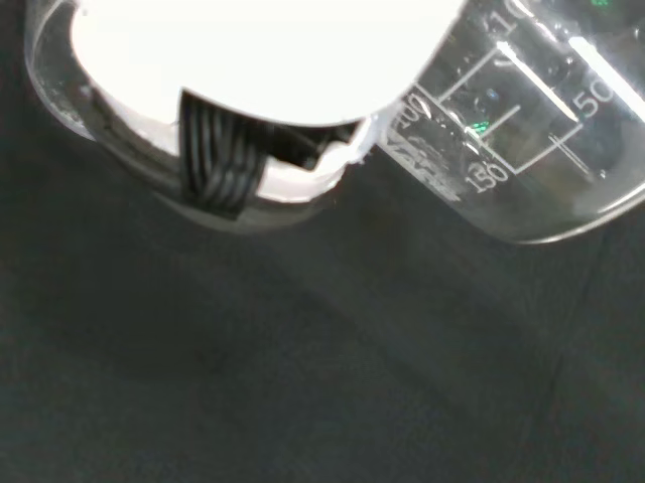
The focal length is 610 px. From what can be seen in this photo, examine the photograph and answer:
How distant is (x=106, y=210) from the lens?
8.97 inches

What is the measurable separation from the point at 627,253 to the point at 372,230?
17.9cm

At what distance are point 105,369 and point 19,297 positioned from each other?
38mm

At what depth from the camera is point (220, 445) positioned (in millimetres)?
239

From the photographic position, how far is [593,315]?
34.9cm

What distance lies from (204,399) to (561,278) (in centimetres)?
20.8

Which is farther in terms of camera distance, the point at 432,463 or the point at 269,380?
the point at 432,463

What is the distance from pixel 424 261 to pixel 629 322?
15.1cm

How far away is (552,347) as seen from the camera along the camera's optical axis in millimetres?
331

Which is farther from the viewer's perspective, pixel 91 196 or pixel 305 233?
pixel 305 233

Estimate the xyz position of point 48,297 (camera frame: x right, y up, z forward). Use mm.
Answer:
(-96, -19, 216)

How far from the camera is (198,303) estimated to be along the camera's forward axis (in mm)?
241

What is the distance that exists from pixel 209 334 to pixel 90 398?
48 millimetres

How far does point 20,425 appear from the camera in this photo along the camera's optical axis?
0.207m

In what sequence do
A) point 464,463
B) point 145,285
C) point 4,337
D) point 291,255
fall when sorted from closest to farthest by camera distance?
point 4,337
point 145,285
point 291,255
point 464,463

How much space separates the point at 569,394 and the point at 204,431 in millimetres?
203

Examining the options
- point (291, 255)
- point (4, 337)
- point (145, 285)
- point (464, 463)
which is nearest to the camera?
point (4, 337)

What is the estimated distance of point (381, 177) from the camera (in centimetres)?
28.9

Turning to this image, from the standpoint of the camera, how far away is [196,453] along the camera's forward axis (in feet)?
0.768

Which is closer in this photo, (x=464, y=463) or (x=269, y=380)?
(x=269, y=380)

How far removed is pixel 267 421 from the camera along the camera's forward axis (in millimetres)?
249

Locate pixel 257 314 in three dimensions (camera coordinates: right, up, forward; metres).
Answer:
(-0.028, -0.030, 0.252)

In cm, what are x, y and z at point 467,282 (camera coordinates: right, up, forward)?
(7.1, -2.0, 30.8)
